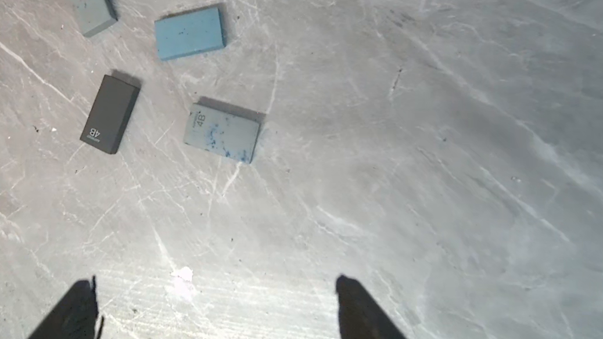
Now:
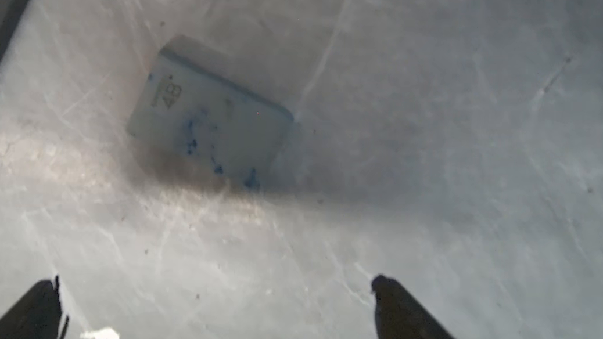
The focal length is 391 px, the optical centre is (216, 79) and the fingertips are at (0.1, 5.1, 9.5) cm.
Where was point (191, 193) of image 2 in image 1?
[219, 175]
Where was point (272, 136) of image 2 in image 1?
[252, 134]
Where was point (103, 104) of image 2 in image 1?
[172, 135]
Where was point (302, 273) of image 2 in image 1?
[288, 217]
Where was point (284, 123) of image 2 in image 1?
[257, 127]
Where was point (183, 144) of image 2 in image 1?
[209, 143]
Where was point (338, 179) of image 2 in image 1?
[295, 156]
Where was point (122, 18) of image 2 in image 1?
[178, 93]
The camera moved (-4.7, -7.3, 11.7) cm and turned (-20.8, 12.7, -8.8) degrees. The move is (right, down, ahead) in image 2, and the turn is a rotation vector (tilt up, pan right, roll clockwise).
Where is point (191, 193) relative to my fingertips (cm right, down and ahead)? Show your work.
Same point in image 1: (219, 175)
Lens distortion: small
Without the rotation = (219, 175) rotated by (20.8, -12.7, 8.8) degrees = (127, 24)
Shift in y = 24 − 193 = -169 px
Pixels from centre = 24 − 79 = -55 px
Depth = (focal length × move down − pixels from centre × move ahead) / shift = (391 × (-7.3) − (-55) × 11.7) / (-169) = (-2854.3 − (-643.5)) / (-169) = -2210.8 / (-169) = 13.1 cm
Right of the camera ≈ -0.8 cm
Down from the camera ≈ 3.6 cm
Offset = (right, down, depth) − fingertips = (-0.8, 3.6, 13.1) − (0.1, 5.1, 9.5) = (-0.9, -1.5, 3.6) cm
Between the fingers? no
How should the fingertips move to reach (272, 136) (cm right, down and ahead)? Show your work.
Same point in image 1: (252, 134)
Lens distortion: small
Without the rotation = (252, 134) rotated by (20.8, -12.7, 8.8) degrees = (166, -12)
Shift in y = -12 − 136 = -148 px
Pixels from centre = -12 − 79 = -91 px
Depth = (focal length × move down − pixels from centre × move ahead) / shift = (391 × (-7.3) − (-91) × 11.7) / (-148) = (-2854.3 − (-1064.7)) / (-148) = -1789.6 / (-148) = 12.1 cm
Right of the camera ≈ 1.7 cm
Down from the camera ≈ 1.6 cm
Offset = (right, down, depth) − fingertips = (1.7, 1.6, 12.1) − (0.1, 5.1, 9.5) = (1.6, -3.5, 2.6) cm
Between the fingers? no
